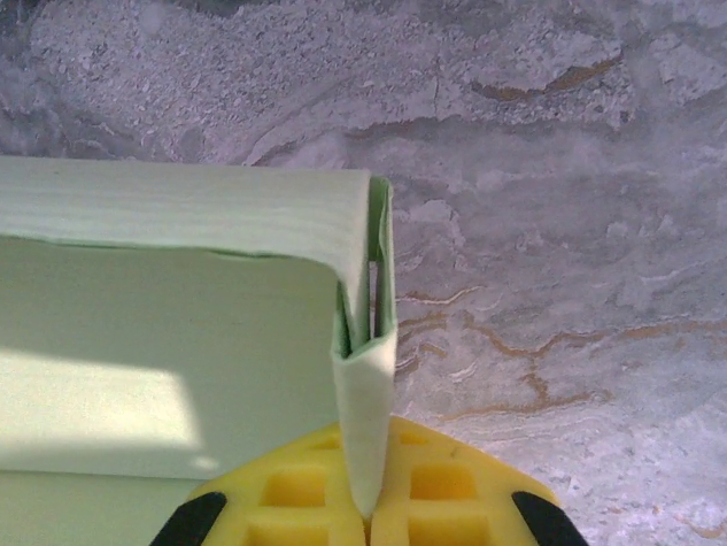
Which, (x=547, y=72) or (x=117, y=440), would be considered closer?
(x=547, y=72)

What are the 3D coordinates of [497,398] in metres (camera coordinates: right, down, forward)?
(0.039, 0.036, 0.128)

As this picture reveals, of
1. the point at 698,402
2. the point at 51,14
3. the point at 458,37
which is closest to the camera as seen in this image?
the point at 698,402

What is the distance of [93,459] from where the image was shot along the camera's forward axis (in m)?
0.153

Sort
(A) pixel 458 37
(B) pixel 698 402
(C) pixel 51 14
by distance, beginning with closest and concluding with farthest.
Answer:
(B) pixel 698 402, (A) pixel 458 37, (C) pixel 51 14

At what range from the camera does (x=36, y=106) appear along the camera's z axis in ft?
0.620

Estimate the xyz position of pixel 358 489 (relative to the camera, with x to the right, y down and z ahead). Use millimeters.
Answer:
(-1, 30, 62)

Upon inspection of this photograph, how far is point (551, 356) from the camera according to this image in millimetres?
124

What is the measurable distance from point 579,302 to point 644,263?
0.019m

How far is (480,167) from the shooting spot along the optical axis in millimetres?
132

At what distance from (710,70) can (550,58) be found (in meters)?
0.039

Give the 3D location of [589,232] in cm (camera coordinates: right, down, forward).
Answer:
(6.2, -1.1, 12.2)

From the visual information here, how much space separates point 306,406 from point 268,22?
0.131m

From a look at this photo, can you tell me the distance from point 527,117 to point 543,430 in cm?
8.9

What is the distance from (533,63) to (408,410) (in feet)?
0.356

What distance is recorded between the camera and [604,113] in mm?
122

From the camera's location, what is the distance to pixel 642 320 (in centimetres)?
11.8

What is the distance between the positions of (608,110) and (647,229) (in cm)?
3.4

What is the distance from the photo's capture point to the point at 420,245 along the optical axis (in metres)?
0.137

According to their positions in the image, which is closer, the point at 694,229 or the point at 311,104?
the point at 694,229

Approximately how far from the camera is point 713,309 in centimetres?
11.3

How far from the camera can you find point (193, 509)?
60 millimetres
